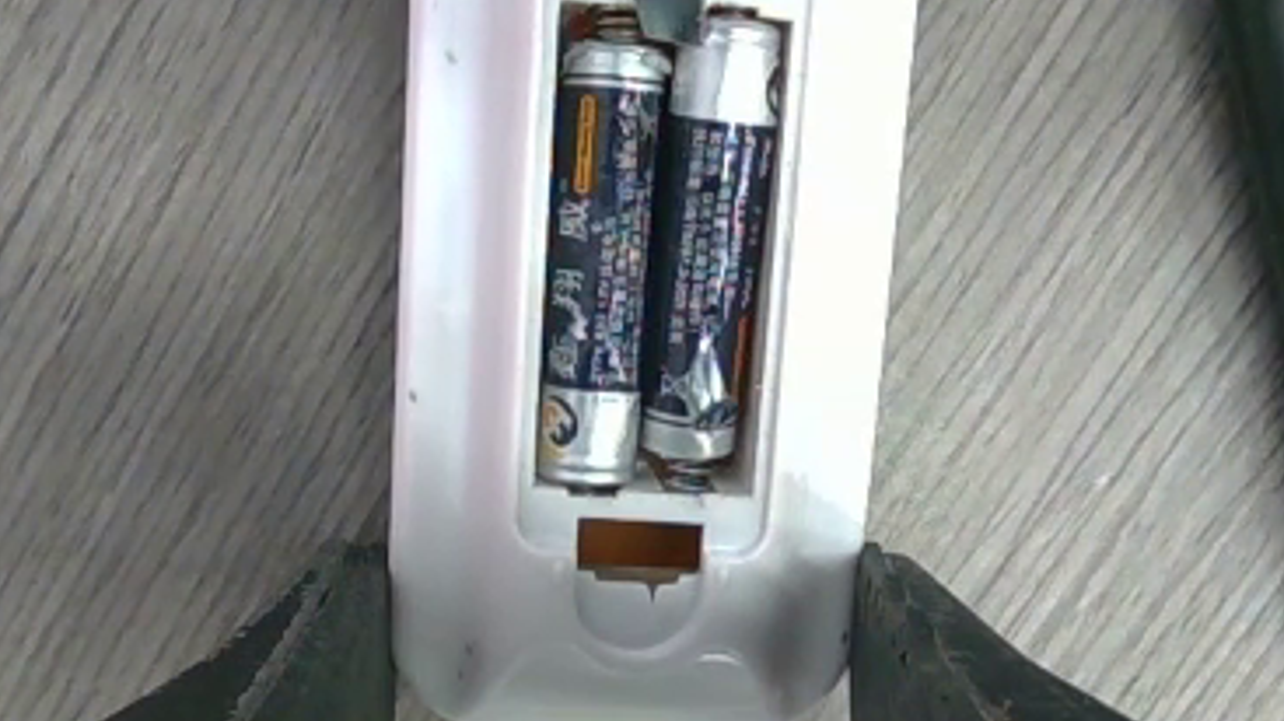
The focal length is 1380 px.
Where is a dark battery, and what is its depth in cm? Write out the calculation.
Position in the image: (718, 138)
Edge pixels: (682, 485), (734, 19)
Span in the image = √((734 − 682)² + (485 − 19)²) = 469 px
Actual span ≈ 4.5 cm
Depth = focal length × actual span / span in the image = 1380 × 4.5 / 469 = 13.2 cm
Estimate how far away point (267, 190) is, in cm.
14.3
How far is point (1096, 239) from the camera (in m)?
0.155
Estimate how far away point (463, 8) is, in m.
0.126
